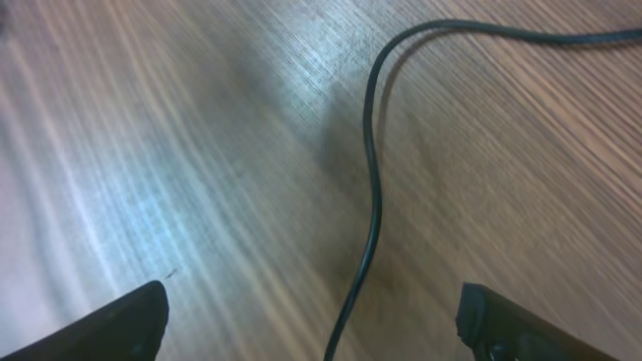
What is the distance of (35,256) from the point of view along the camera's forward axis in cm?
17.1

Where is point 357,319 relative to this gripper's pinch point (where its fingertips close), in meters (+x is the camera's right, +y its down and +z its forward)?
(0.017, 0.025, 0.044)

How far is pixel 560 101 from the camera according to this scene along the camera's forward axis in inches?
5.47

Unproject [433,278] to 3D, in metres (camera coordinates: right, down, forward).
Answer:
(0.049, 0.041, 0.136)

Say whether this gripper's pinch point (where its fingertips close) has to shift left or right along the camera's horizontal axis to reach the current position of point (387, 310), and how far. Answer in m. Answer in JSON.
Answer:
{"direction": "right", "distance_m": 0.030}

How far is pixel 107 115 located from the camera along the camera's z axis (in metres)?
0.177

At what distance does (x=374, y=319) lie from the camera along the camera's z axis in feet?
0.451

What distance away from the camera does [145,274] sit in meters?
0.158

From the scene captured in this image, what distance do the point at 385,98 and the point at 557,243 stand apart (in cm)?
9.4

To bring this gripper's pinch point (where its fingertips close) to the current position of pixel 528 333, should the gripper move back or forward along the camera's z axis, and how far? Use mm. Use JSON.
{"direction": "back", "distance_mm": 28}

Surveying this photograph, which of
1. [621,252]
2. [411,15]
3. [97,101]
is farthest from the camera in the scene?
[97,101]

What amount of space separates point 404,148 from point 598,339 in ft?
0.340

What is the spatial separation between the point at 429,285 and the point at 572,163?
0.078 m

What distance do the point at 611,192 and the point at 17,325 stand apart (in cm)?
28.4

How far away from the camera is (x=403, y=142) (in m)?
0.147

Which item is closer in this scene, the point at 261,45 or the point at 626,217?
the point at 626,217

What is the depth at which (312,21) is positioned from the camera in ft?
0.539

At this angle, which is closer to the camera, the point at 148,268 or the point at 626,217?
the point at 626,217

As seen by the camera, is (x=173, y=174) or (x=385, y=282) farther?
(x=173, y=174)

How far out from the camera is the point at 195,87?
170mm

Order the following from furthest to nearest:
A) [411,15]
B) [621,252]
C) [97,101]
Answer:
[97,101]
[411,15]
[621,252]

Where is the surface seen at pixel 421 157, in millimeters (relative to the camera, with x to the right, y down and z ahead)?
(46, -10, 145)

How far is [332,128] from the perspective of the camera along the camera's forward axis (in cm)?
15.4

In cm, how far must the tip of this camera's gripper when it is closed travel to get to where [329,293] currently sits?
5.0

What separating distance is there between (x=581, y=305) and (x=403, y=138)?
95 millimetres

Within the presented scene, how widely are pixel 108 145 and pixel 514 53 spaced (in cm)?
20.6

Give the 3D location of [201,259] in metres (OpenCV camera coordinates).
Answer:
(-0.056, 0.038, 0.155)
